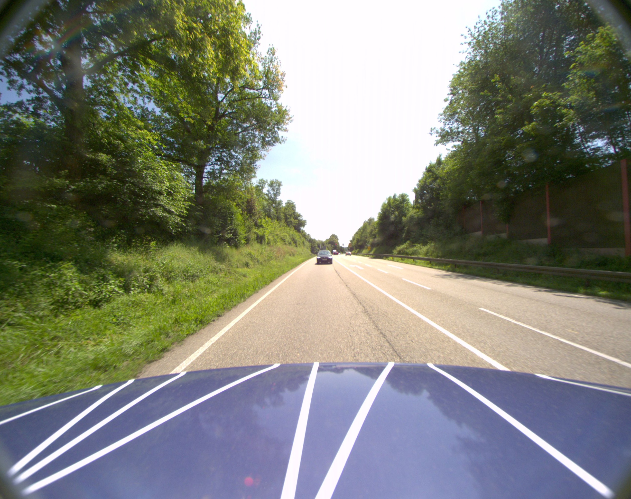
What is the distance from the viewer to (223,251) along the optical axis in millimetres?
14998

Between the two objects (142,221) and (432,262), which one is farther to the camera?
(432,262)

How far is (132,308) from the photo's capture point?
5448mm

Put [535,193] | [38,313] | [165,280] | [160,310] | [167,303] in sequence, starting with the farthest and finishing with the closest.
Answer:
[535,193] > [165,280] > [167,303] > [160,310] > [38,313]

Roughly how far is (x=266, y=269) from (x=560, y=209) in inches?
712

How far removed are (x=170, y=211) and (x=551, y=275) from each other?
15.1m

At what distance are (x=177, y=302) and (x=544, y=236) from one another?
60.2 feet

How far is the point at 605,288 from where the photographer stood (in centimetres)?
767

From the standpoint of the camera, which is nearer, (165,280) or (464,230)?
(165,280)

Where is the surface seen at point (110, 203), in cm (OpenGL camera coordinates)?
(-776, 181, -833)

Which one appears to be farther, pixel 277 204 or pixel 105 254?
pixel 277 204

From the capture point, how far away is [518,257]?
13.1 metres

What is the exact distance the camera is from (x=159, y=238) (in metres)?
9.85

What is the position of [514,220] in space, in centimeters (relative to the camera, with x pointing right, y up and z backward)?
(1378, 223, -1547)

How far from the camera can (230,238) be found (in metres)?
17.6

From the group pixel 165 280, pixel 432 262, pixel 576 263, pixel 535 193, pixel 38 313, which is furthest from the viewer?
pixel 432 262

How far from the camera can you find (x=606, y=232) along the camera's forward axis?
367 inches

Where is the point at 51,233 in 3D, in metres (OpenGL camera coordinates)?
(-6.97, 0.48, -5.81)

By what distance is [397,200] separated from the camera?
41.4 meters

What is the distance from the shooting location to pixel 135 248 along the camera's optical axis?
8021mm

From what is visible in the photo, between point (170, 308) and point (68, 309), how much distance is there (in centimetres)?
194

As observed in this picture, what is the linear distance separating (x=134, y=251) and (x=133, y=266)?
119 inches

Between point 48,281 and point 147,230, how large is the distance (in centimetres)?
451
